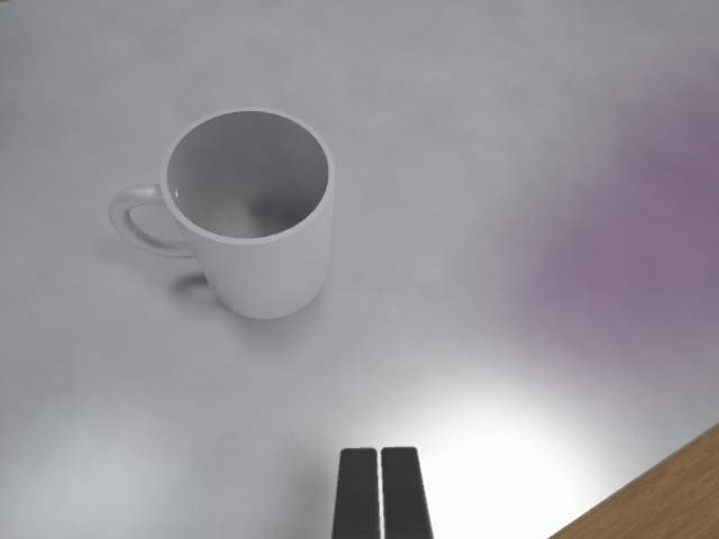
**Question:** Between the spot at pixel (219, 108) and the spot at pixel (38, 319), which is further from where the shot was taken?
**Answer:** the spot at pixel (219, 108)

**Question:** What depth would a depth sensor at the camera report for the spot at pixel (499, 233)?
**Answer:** about 31.9 cm

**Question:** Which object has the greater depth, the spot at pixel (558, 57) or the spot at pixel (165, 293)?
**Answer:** the spot at pixel (558, 57)

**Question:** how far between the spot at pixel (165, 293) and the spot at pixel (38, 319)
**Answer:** about 7.3 cm

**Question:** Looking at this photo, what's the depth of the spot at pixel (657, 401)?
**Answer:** about 27.6 cm

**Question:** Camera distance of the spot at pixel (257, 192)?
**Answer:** about 27.8 cm

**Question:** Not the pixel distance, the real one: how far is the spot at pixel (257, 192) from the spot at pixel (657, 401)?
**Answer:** about 29.2 cm

